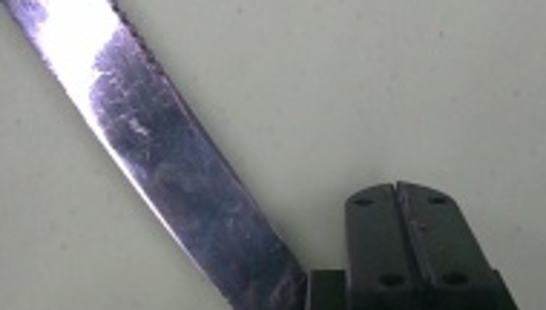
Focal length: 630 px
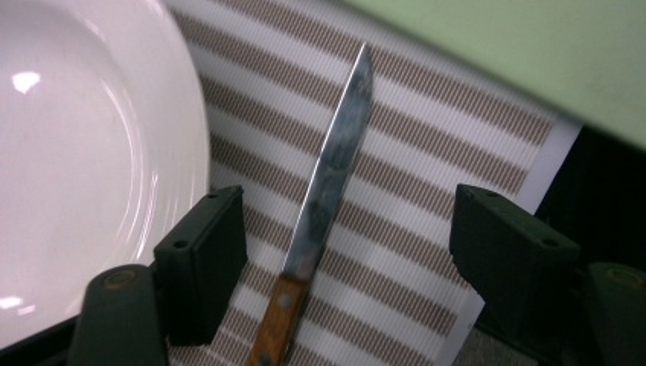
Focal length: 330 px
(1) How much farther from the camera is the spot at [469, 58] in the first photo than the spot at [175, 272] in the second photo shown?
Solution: 5.6 cm
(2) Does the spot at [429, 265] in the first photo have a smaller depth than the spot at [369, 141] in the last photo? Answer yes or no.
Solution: yes
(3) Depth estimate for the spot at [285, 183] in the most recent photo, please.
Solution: 16.1 cm
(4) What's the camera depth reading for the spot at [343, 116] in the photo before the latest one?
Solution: 11.9 cm
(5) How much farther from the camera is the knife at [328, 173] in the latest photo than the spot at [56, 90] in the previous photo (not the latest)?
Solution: 5.5 cm
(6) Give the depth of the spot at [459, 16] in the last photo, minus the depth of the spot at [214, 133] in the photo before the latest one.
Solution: 4.7 cm
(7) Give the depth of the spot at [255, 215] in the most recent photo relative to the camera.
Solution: 16.3 cm
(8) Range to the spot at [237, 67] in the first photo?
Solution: 11.9 cm
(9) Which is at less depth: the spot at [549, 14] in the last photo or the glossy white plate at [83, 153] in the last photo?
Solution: the spot at [549, 14] in the last photo
